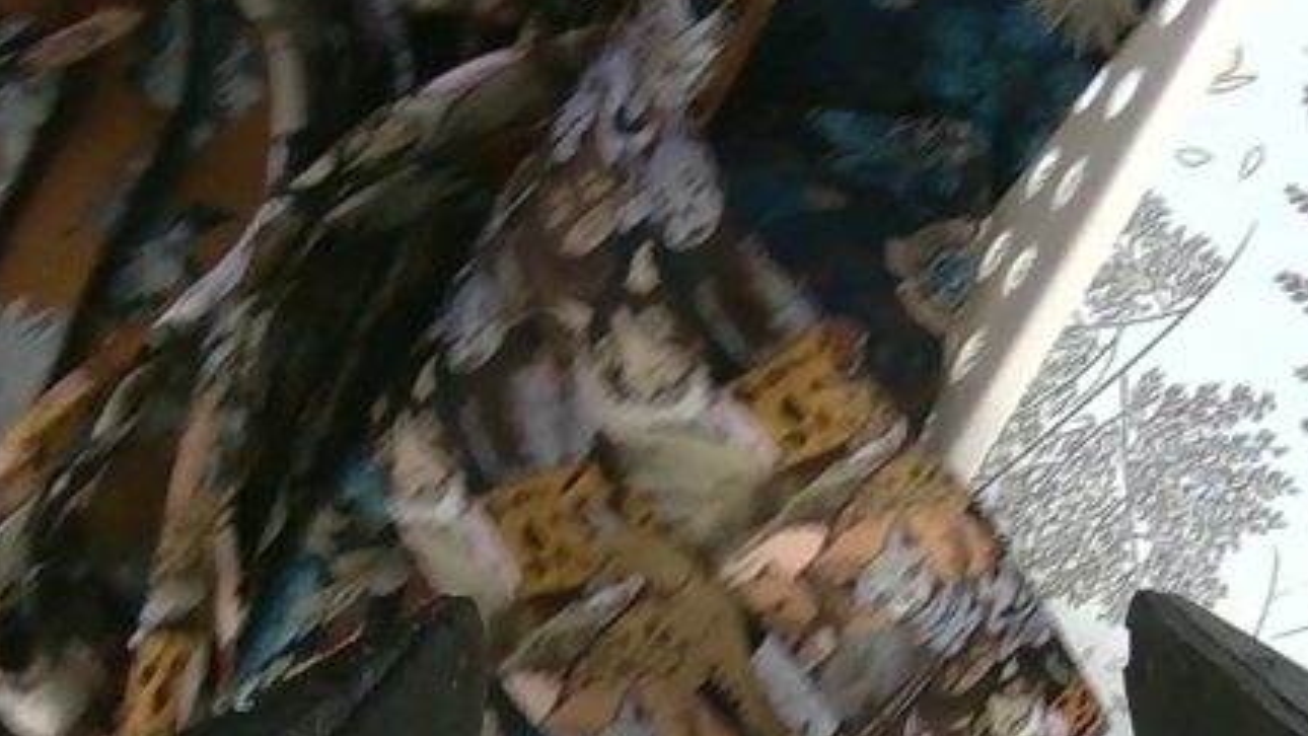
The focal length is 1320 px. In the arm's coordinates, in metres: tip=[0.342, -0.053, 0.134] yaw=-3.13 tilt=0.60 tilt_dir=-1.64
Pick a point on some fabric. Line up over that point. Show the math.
Fabric: at (515, 366)
Where the gripper would land: (791, 525)
Error right in the picture ≈ -0.036 m
Error up in the picture ≈ 0.023 m
Picture right, in the arm's axes = (cos(yaw), sin(yaw)) = (cos(-3.13), sin(-3.13)) = (-1.000, -0.012)
Picture up, in the arm's axes = (-sin(yaw), cos(yaw)) = (0.012, -1.000)
Move = error right * picture right + error up * picture up = -0.036 * (-1.000, -0.012) + 0.023 * (0.012, -1.000) = (0.036, -0.023) m
Goal = tip + move = (0.342, -0.053) + (0.036, -0.023) = (0.378, -0.076) m
Distance to move = sqrt(0.036^2 + (-0.023)^2) = 0.043 m
Lined up already (within 0.02 m)? 0.043 >= 0.02, so no
